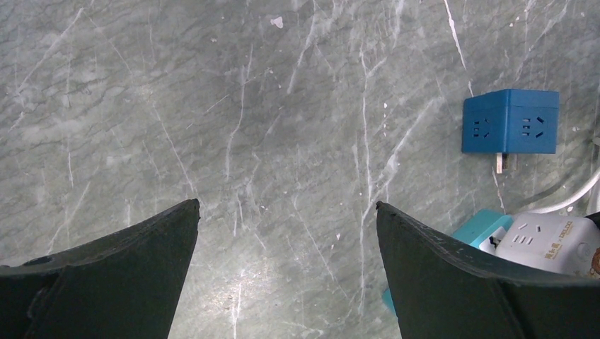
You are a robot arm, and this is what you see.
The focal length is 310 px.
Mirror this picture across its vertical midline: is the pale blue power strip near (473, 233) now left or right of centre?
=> Left
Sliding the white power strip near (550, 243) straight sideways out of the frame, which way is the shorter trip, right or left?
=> Right
